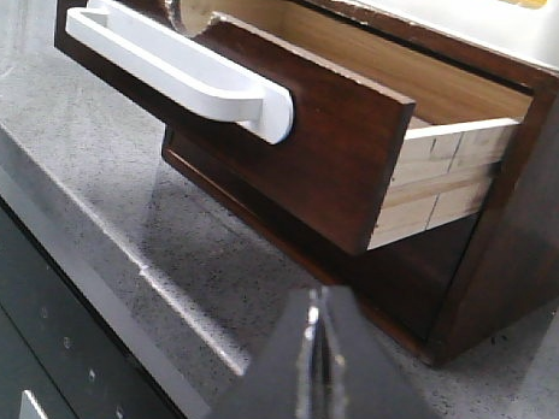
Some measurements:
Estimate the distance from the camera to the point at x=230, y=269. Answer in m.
0.461 metres

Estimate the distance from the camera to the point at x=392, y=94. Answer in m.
0.252 metres

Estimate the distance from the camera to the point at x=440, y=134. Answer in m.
0.280 metres

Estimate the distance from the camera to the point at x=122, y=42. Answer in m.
0.335 metres

